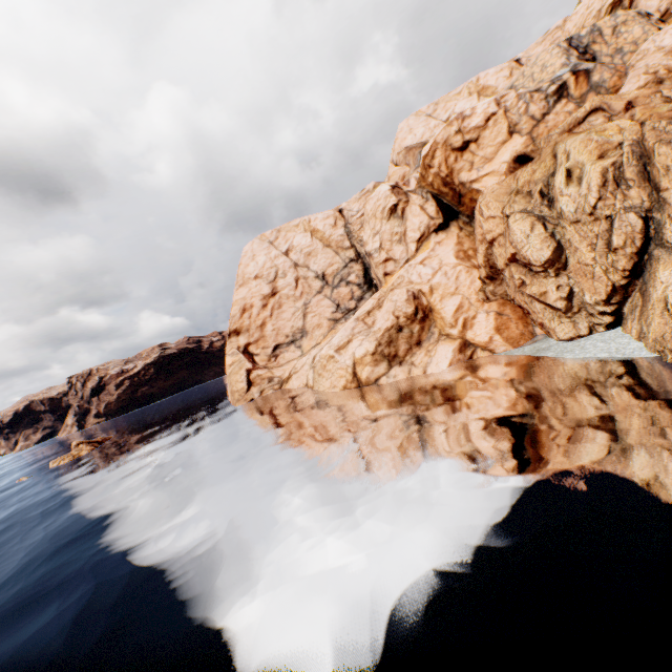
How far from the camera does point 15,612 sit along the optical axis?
16.6 meters

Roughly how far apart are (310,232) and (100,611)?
58.0 meters

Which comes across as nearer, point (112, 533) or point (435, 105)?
point (112, 533)

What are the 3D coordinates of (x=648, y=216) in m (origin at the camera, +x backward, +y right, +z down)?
(-20.61, 19.16, -7.31)

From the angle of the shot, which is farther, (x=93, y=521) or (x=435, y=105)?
(x=435, y=105)

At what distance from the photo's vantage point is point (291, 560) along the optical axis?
13.4 metres

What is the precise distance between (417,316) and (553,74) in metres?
30.9

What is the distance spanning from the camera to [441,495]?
14.0 m

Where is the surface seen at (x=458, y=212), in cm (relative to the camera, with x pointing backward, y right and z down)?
(-4316, 1571, -1585)

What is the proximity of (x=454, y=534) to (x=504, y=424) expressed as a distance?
8.15 meters

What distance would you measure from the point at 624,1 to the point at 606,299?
43.6 metres

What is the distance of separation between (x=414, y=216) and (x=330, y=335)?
22121 mm

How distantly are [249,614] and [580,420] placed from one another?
52.9ft

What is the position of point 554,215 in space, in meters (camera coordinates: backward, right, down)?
(-24.44, 15.92, -8.74)

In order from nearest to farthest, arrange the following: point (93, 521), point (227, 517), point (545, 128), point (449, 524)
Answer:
point (449, 524)
point (227, 517)
point (93, 521)
point (545, 128)

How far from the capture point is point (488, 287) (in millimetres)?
33562

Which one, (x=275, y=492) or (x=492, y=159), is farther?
(x=492, y=159)

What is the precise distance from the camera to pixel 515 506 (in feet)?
39.5

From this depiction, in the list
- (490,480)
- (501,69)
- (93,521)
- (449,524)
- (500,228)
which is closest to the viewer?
(449,524)

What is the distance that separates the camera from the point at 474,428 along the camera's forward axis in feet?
60.9

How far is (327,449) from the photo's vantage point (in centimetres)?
2261

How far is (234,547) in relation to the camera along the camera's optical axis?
15562mm

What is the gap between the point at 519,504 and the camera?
39.6 ft
